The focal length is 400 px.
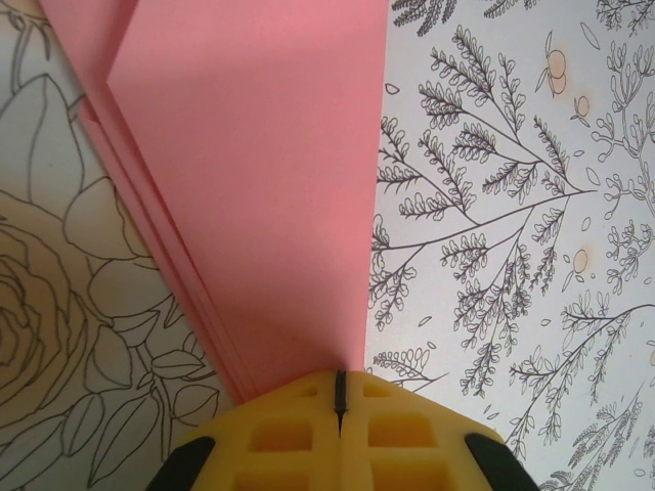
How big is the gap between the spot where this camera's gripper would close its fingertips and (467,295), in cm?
4.9

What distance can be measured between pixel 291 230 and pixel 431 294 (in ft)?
0.158

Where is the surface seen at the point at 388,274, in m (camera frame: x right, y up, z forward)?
(0.014, -0.007, 0.100)

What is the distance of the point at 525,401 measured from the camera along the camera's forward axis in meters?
0.138

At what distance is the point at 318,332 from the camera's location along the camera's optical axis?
8.8 cm

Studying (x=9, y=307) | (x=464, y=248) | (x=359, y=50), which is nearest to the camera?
(x=9, y=307)

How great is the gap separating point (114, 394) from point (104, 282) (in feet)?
0.068

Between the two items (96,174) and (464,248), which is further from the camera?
(464,248)

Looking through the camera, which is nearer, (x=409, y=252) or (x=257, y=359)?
(x=257, y=359)

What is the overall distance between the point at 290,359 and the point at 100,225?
0.045 meters

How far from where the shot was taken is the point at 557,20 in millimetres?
124

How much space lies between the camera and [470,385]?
122 millimetres

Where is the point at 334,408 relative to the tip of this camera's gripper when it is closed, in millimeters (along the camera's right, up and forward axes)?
(-1, 5, -22)

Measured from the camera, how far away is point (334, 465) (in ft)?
0.181

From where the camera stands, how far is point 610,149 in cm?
14.8

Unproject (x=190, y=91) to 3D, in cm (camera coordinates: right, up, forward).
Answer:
(-2.4, 2.7, 6.8)

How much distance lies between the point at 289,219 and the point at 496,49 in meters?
0.081

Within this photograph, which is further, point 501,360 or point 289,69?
point 501,360

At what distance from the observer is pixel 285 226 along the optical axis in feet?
0.263

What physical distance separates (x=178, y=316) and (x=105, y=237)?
0.063 ft

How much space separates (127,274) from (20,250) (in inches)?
0.62

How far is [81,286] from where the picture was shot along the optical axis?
2.64 inches

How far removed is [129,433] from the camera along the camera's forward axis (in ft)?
0.241

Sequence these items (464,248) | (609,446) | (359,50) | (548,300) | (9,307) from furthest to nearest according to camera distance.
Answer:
(609,446) > (548,300) > (464,248) > (359,50) > (9,307)

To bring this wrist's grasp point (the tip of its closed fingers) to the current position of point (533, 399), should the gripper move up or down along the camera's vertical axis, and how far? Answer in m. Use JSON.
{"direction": "down", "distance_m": 0.020}

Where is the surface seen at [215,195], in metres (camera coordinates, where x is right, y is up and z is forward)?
(-0.021, 0.009, 0.073)

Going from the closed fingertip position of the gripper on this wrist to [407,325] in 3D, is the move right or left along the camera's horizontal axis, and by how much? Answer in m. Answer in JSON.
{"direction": "right", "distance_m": 0.019}
